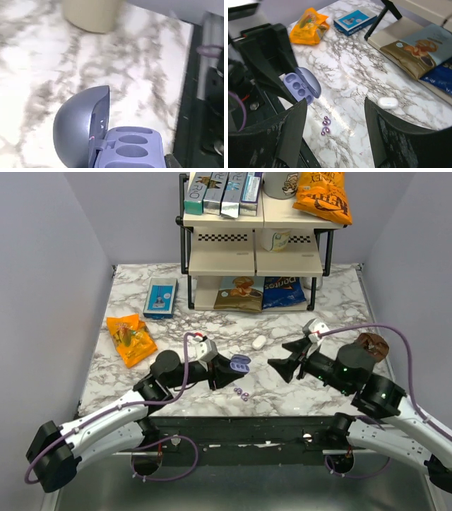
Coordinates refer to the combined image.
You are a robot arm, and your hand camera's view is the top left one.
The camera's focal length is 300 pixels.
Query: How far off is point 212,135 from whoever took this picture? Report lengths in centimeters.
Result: around 44.8 cm
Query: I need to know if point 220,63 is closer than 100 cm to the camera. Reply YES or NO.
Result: YES
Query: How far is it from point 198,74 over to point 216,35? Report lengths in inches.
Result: around 6.2 in
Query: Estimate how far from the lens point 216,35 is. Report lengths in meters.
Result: around 0.669 m
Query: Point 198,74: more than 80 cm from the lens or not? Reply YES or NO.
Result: NO
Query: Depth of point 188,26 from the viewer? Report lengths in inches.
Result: around 26.6 in
